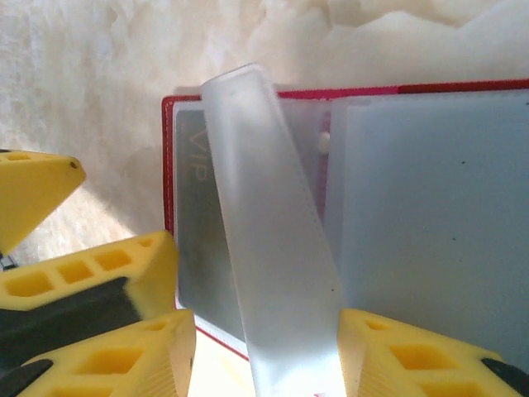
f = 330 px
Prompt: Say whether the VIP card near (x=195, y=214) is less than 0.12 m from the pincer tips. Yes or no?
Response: yes

